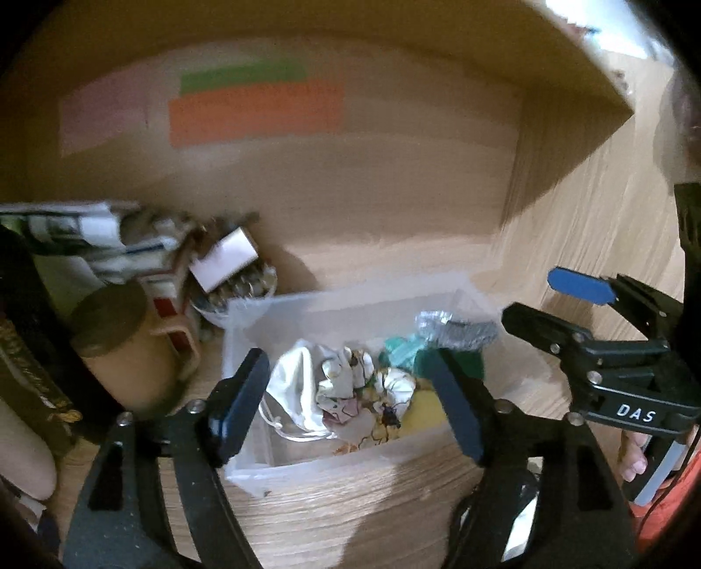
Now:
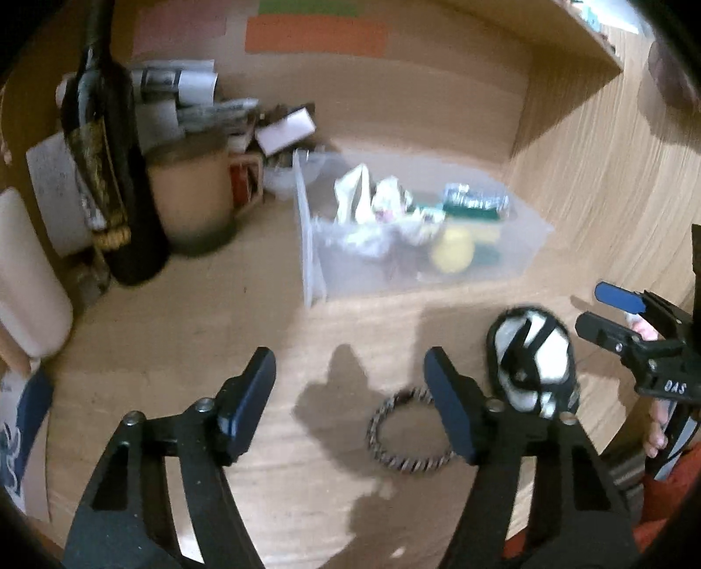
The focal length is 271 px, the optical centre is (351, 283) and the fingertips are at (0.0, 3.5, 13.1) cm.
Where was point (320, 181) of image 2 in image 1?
[266, 325]
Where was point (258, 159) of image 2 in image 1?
[187, 321]
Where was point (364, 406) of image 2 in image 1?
out of view
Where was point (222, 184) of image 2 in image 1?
[154, 365]
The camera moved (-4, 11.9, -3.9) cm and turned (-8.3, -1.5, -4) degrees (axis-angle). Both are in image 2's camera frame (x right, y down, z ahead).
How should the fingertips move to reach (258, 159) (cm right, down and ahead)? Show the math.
Same point in image 1: (187, 321)
Lens distortion: too large to triangulate
Estimated depth ≈ 23.1 cm
Right of the camera ≈ -8.9 cm
Down from the camera ≈ -12.0 cm
Offset = (right, down, depth) - fingertips = (-8.9, -12.0, 23.1) - (0.0, 3.5, 13.1) = (-8.9, -15.5, 10.0) cm
Between the fingers? no
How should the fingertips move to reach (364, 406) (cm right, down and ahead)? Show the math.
Same point in image 1: out of view, so can't triangulate
Estimated depth ≈ 15.8 cm
Right of the camera ≈ 0.8 cm
Down from the camera ≈ 7.8 cm
Offset = (right, down, depth) - fingertips = (0.8, 7.8, 15.8) - (0.0, 3.5, 13.1) = (0.8, 4.3, 2.7) cm
Between the fingers? no
